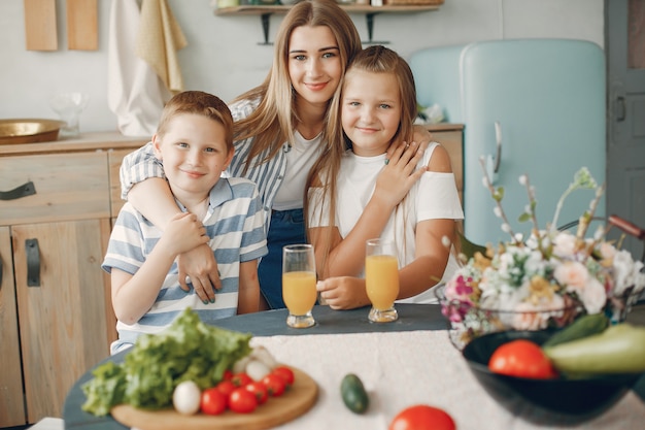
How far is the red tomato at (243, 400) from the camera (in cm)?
107.2
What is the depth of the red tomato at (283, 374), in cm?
115.8
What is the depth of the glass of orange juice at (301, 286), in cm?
150.3
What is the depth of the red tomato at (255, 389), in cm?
108.9
